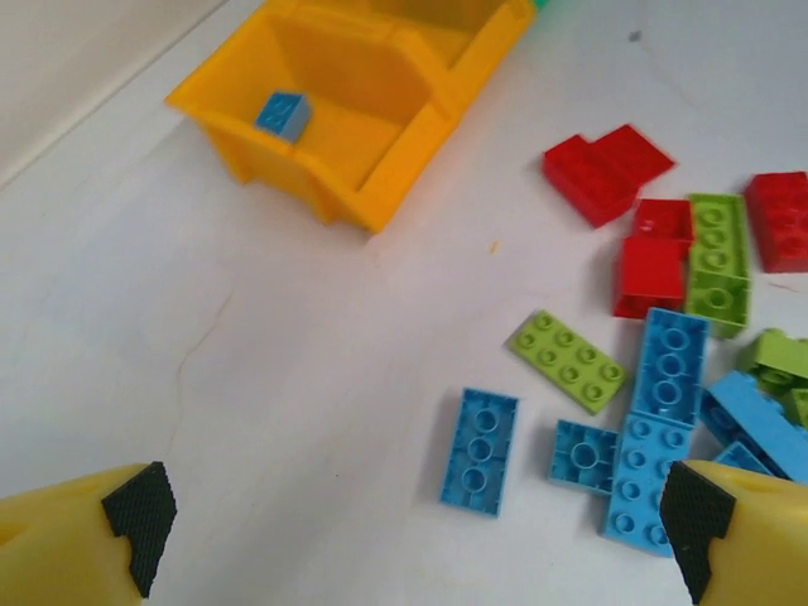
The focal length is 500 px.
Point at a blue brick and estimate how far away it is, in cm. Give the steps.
Position in the image: (585, 448)
Edge pixels: (579, 487), (589, 427)
Size in pixels = sqrt((589 - 579)^2 + (487 - 427)^2) = 61 px
True size: about 3.1 cm
Distance = focal length * true size / size in pixels = 500 * 3.1 / 61 = 25.4 cm
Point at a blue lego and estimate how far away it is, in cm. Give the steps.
Position in the image: (486, 419)
Edge pixels: (469, 508), (492, 393)
Size in pixels = sqrt((492 - 469)^2 + (508 - 393)^2) = 117 px
True size: about 6.2 cm
Distance = focal length * true size / size in pixels = 500 * 6.2 / 117 = 26.5 cm
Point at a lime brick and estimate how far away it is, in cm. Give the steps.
Position in the image: (590, 378)
Edge pixels: (523, 324), (613, 395)
Size in pixels = sqrt((613 - 523)^2 + (395 - 324)^2) = 115 px
True size: about 6.5 cm
Distance = focal length * true size / size in pixels = 500 * 6.5 / 115 = 28.3 cm
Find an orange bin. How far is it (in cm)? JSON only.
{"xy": [388, 72], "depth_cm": 36.5}
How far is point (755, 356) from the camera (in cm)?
25.8
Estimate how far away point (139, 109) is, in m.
0.483
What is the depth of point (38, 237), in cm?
42.7
